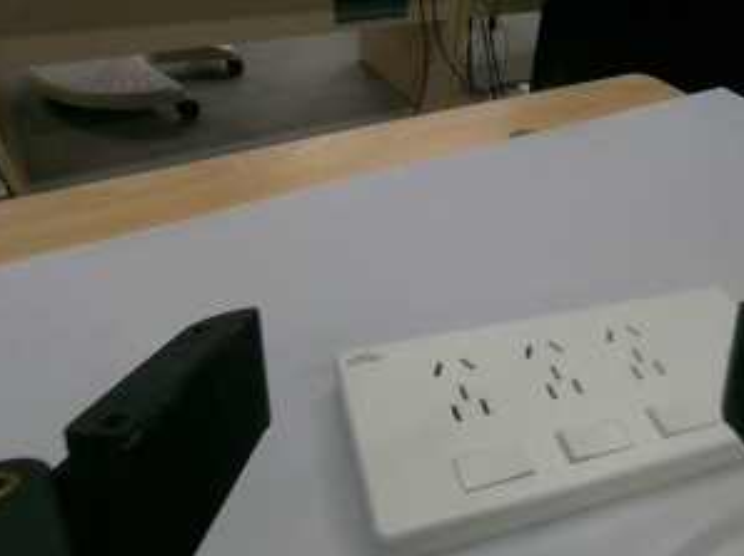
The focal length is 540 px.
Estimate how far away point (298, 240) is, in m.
0.328
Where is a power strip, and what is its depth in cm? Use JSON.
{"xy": [523, 420], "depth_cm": 22.1}
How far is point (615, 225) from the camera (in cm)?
37.4
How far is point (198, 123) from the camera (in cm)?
169.6
